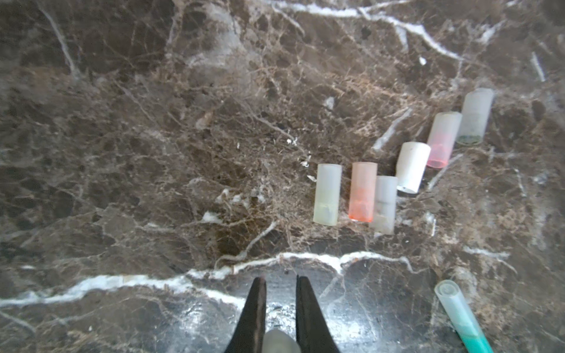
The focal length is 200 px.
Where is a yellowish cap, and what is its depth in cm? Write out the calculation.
Pixel: (327, 194)
Opposite edges: (315, 193), (339, 195)
Span in pixels = √((339 - 315)² + (195 - 193)²) = 24 px
Actual span ≈ 1.5 cm
Depth = focal length × actual span / span in pixels = 200 × 1.5 / 24 = 12.5 cm
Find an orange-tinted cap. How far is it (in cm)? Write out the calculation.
Pixel: (362, 171)
Opposite edges: (360, 221), (365, 162)
Span in pixels = √((365 - 360)² + (221 - 162)²) = 59 px
Actual span ≈ 3.6 cm
Depth = focal length × actual span / span in pixels = 200 × 3.6 / 59 = 12.2 cm
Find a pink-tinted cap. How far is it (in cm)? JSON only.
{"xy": [443, 138], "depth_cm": 14.0}
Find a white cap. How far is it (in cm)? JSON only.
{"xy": [410, 166], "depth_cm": 13.4}
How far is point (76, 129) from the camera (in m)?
0.11
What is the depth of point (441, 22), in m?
0.15
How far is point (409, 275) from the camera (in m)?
0.15
